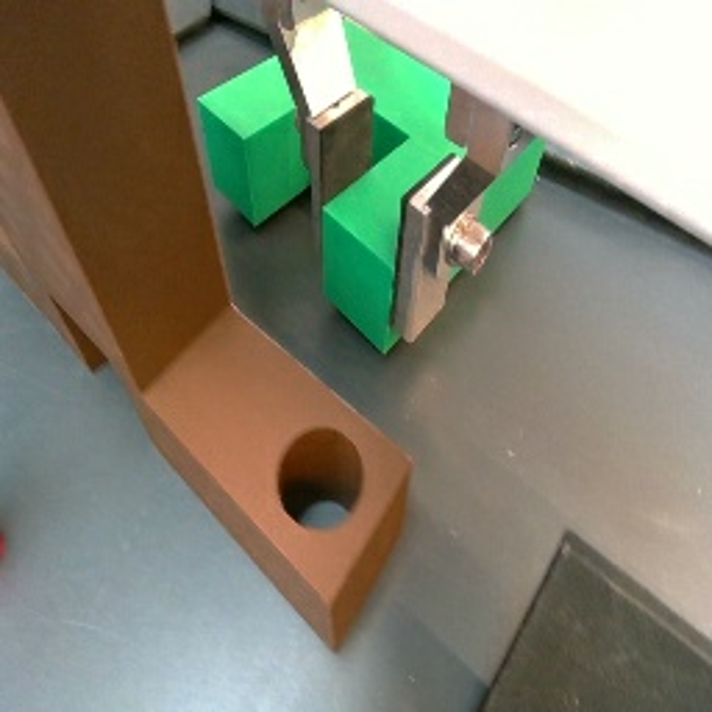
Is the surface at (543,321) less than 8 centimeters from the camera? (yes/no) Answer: no
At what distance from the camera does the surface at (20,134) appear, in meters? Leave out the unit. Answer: 0.067
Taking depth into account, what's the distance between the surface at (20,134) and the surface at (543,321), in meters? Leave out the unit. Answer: 0.156
